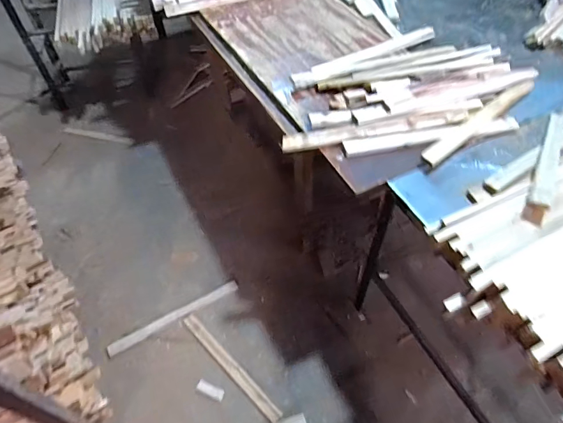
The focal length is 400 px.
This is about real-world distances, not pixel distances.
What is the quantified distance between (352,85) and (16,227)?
3.812 ft

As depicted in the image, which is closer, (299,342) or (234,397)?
(234,397)

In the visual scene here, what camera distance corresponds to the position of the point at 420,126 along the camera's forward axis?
3.463 ft

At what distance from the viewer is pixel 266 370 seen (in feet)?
4.365

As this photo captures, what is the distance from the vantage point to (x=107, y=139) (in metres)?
2.174

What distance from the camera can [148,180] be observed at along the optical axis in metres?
1.973

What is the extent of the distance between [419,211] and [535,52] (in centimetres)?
89.5

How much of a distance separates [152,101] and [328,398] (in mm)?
1800

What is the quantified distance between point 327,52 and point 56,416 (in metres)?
1.248

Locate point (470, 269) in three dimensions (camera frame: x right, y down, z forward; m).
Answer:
(0.351, 0.107, 0.716)

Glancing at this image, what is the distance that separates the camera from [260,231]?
5.594ft

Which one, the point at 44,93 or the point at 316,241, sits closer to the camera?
the point at 316,241

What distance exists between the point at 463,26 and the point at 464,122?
588 millimetres

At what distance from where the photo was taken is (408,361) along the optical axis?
4.322ft

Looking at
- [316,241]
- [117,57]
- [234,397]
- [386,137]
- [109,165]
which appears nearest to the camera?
[386,137]

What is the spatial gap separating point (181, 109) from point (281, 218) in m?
0.894

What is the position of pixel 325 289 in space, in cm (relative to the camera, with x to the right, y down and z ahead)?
(17.5, 30.4, 154.2)

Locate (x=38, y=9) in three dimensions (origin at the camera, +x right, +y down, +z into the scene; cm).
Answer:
(-127.1, -105.8, 221.7)

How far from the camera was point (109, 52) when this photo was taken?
228.2 centimetres

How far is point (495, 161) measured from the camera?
0.994m

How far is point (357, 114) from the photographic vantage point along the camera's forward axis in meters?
1.061

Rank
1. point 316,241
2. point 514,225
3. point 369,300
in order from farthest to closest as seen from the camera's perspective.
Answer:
point 316,241, point 369,300, point 514,225

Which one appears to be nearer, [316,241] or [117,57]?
[316,241]
